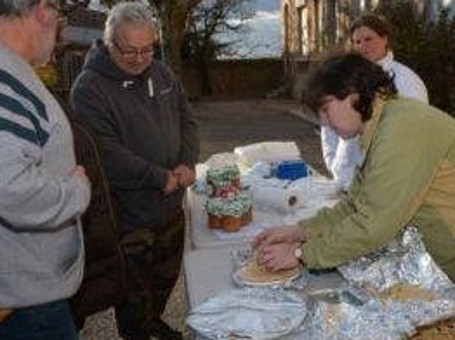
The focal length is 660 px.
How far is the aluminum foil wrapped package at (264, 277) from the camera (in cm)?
219.7
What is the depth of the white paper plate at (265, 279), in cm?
218.9
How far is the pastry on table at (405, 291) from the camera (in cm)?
184.5
